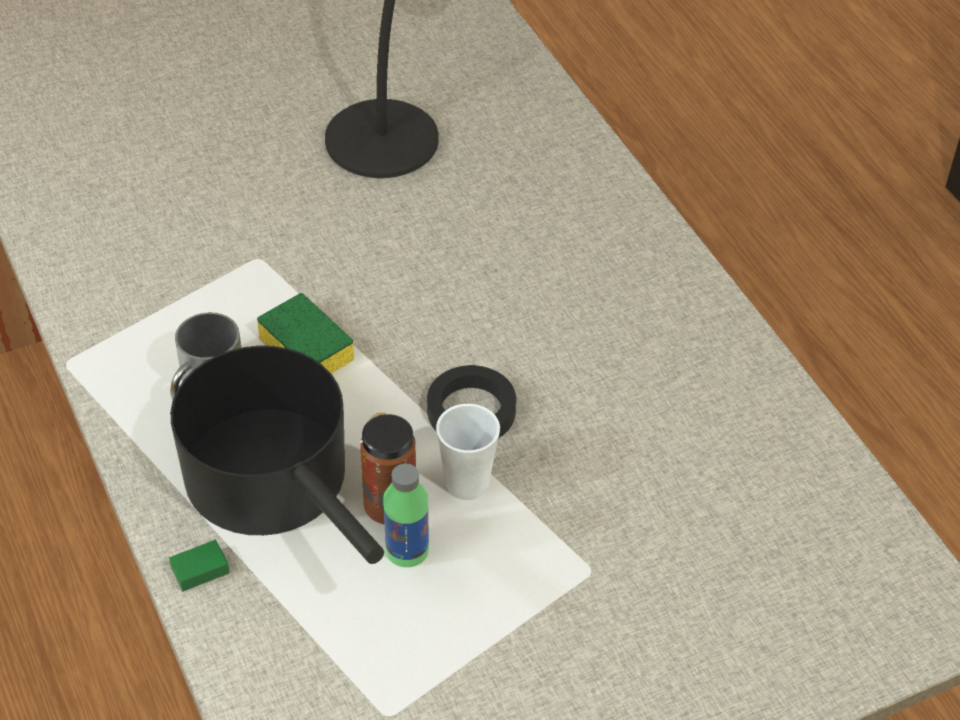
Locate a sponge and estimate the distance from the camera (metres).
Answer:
(306,332), 2.201 metres

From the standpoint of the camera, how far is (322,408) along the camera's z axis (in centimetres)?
211.7

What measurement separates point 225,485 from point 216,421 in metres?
0.19

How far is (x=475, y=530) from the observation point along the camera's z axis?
204.6 centimetres

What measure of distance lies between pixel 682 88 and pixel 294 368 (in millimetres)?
1941

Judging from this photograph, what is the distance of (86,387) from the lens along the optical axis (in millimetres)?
2185

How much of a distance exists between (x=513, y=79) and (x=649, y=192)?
1.017ft

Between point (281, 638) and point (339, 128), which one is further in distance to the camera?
point (339, 128)

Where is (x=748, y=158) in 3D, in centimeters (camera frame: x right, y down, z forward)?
(56.6, -42.4, 366.4)

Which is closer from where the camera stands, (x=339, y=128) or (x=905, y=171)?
(x=339, y=128)

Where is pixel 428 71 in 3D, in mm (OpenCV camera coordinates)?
(-77, -434, 2617)

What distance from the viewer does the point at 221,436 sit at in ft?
6.99

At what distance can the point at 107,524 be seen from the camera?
118.10 inches

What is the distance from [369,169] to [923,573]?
0.95 metres

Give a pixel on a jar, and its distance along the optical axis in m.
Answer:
(382, 457), 1.953 m

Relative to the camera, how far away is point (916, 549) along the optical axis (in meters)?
2.04

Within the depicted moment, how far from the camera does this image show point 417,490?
1.93m

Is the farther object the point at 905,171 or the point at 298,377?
the point at 905,171

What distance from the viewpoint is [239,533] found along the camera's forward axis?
2037 millimetres
